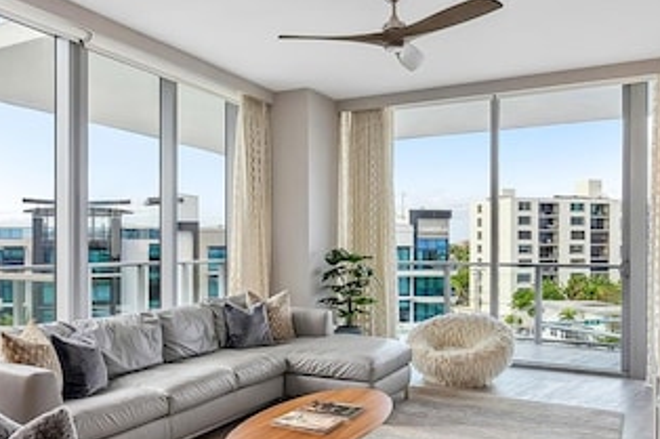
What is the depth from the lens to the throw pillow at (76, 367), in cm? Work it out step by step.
Opposite edges: (71, 336), (85, 398)
Physical span across the view ≈ 33.0 cm
Span in the image = √((85 - 71)² + (398 - 336)²) = 64 px
Focal length ≈ 650 px
Depth = focal length · physical span / span in the image = 650 · 33.0 / 64 = 335.2 cm
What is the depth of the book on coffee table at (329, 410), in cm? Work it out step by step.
Opposite edges: (307, 405), (359, 413)
Physical span across the view ≈ 26.3 cm
Span in the image = √((359 - 307)² + (413 - 405)²) = 53 px
Depth = focal length · physical span / span in the image = 650 · 26.3 / 53 = 322.5 cm
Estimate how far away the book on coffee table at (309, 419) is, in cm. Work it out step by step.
Opposite edges: (277, 416), (340, 425)
Physical span across the view ≈ 29.8 cm
Span in the image = √((340 - 277)² + (425 - 416)²) = 64 px
Depth = focal length · physical span / span in the image = 650 · 29.8 / 64 = 302.7 cm
